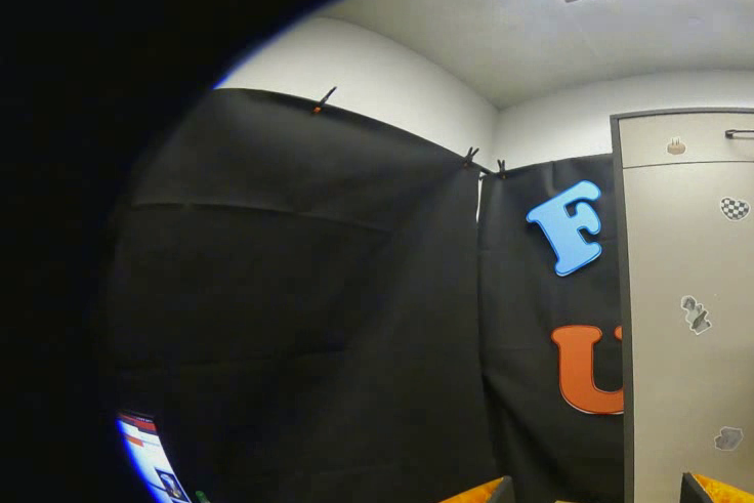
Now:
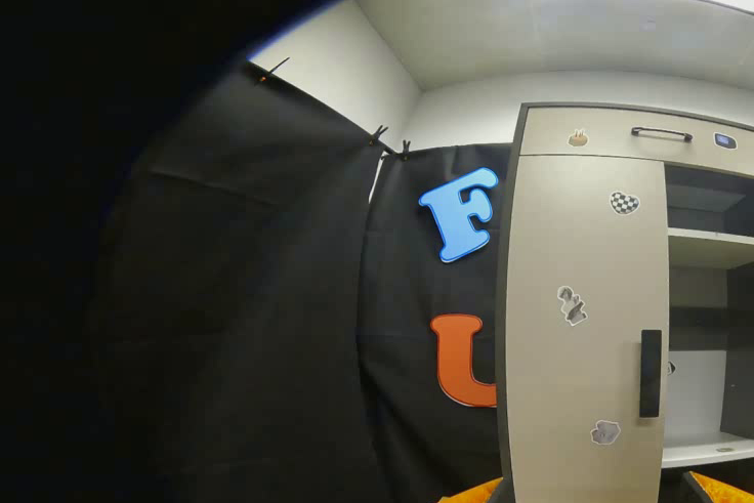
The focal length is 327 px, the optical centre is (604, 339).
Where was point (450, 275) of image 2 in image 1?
[567, 288]
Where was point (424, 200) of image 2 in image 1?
[531, 216]
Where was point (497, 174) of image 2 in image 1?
[598, 186]
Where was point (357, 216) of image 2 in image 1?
[467, 236]
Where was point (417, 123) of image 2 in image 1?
[504, 142]
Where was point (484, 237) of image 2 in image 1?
[595, 249]
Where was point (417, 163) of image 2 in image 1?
[516, 181]
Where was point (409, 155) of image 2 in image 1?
[507, 174]
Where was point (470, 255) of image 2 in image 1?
[585, 268]
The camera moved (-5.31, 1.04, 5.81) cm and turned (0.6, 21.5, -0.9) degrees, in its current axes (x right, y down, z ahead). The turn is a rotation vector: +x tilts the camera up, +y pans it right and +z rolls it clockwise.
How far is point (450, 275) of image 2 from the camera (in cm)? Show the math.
Match in image 1: (567, 288)
Lens distortion: too large to triangulate
Depth ≈ 87.7 cm
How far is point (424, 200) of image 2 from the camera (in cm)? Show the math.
Match in image 1: (531, 216)
Lens distortion: too large to triangulate
Depth ≈ 85.2 cm
